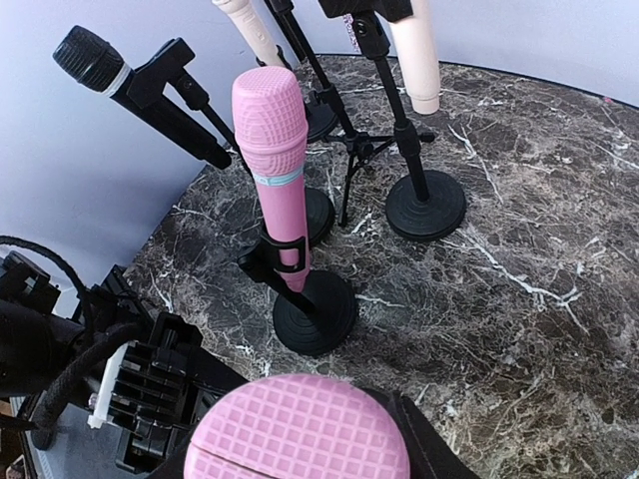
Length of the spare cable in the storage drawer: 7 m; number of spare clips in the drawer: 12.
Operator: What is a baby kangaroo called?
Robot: A joey.
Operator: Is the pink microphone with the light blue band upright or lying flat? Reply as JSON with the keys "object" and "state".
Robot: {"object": "pink microphone", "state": "upright"}
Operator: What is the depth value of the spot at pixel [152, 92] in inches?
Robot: That's 10.8 inches.
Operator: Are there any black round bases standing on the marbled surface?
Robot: Yes, there are several.
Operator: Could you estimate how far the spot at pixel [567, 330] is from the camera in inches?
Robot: The spot at pixel [567, 330] sits about 11.2 inches away.
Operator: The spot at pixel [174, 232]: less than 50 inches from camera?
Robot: yes
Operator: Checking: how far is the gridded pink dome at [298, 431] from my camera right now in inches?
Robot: 2.7 inches, roughly.
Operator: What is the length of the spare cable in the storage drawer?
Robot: The spare cable in the storage drawer is 7 m long.
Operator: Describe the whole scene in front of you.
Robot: Several microphones, or microphone-shaped objects, in pink, black and pale colours are held on black stands with round bases. They stand on a dark marbled surface with white veins, with a pale surface behind. Black mechanical parts and cables are at the lower left, and a rounded pink object with a grid pattern is at the bottom edge.
